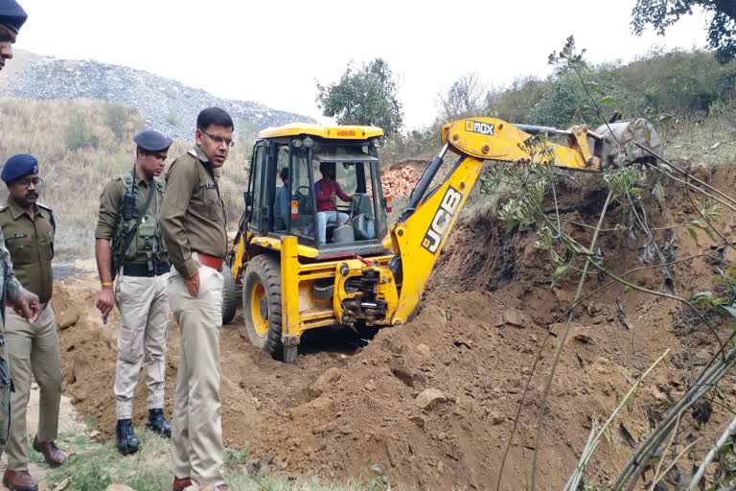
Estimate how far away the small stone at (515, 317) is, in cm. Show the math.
Endpoints: (502, 318), (524, 318)
Physical size ≈ 21.7 cm
Size in the image = 524 - 502 = 22 px
Focal length ≈ 640 px
Depth = focal length · physical size / size in the image = 640 · 21.7 / 22 = 631.3 cm
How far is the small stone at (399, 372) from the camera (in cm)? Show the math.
Endpoints: (392, 355), (410, 386)
Physical size ≈ 29.6 cm
Size in the image = √((410 - 392)² + (386 - 355)²) = 36 px
Depth = focal length · physical size / size in the image = 640 · 29.6 / 36 = 526.2 cm
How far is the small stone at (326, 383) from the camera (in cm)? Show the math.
Endpoints: (311, 393), (339, 369)
Physical size ≈ 31.1 cm
Size in the image = √((339 - 311)² + (393 - 369)²) = 37 px
Depth = focal length · physical size / size in the image = 640 · 31.1 / 37 = 537.9 cm
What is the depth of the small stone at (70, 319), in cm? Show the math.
Endpoints: (57, 325), (79, 314)
Physical size ≈ 27.4 cm
Size in the image = √((79 - 57)² + (325 - 314)²) = 25 px
Depth = focal length · physical size / size in the image = 640 · 27.4 / 25 = 701.4 cm
